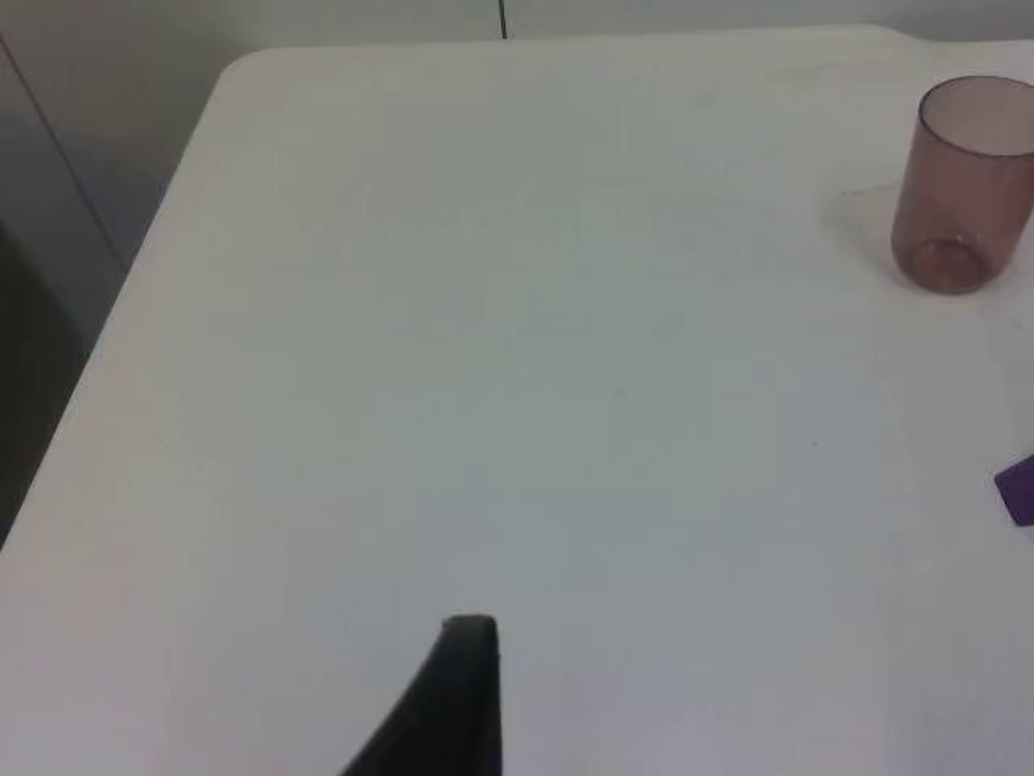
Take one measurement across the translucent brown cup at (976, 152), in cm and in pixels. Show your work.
Physical span ≈ 11.3 cm
Edges: (945, 293), (994, 77)
Span in the image = sqrt((994 - 945)^2 + (293 - 77)^2) = 221 px
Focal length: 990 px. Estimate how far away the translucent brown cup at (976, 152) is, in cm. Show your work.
Depth = focal length * physical span / span in the image = 990 * 11.3 / 221 = 50.6 cm
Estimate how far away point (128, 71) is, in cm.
81.7
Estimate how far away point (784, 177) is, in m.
0.631
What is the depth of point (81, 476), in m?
0.508
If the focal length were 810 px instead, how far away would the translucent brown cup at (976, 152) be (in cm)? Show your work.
Depth = focal length * physical span / span in the image = 810 * 11.3 / 221 = 41.4 cm
